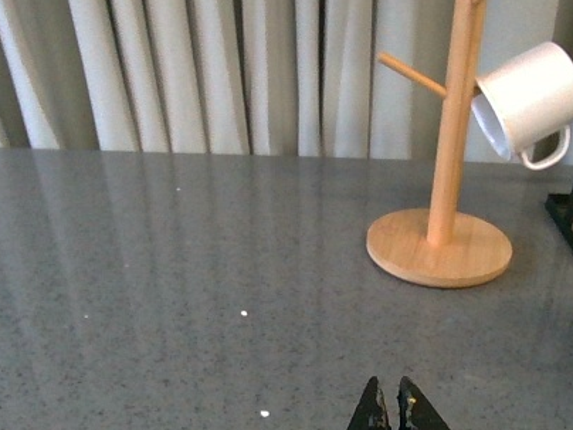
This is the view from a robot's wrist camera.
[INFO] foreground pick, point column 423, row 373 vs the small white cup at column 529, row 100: point column 423, row 373
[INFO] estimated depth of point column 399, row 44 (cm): 64
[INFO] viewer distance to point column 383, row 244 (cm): 49
